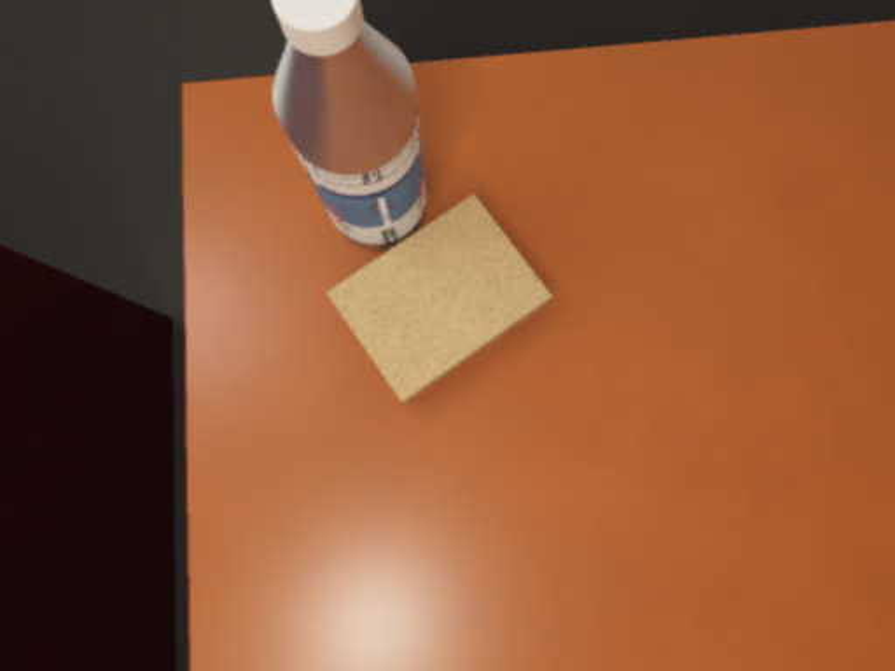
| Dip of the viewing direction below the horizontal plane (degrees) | 80° |
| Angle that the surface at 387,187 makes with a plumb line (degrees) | 0° |
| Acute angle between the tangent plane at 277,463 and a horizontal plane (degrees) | 0° |
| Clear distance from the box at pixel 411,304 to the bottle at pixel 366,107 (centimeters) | 0.5 centimeters |
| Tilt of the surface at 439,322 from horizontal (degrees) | 0° |
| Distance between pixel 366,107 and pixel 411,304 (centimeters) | 13.4 centimeters |
